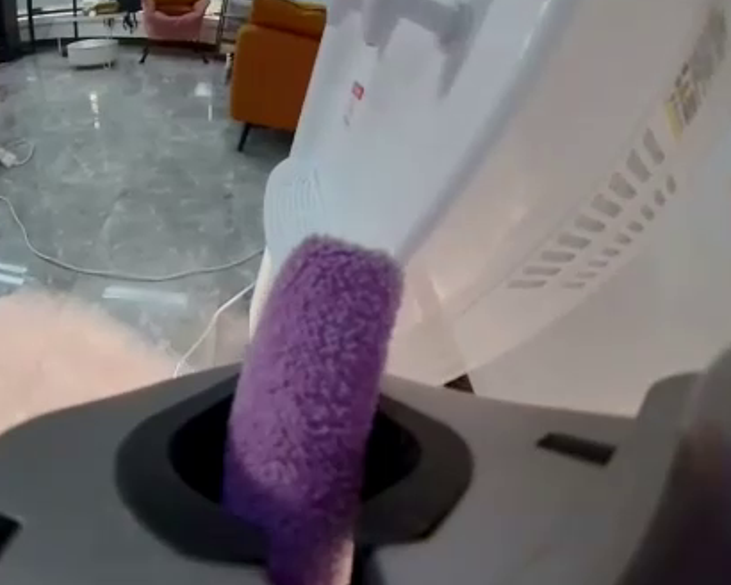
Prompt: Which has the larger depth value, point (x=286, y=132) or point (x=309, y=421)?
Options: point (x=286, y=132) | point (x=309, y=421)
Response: point (x=286, y=132)

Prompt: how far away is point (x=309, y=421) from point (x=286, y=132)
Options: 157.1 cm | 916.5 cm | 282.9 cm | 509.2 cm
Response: 157.1 cm

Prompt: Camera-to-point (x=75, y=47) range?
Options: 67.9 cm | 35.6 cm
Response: 67.9 cm

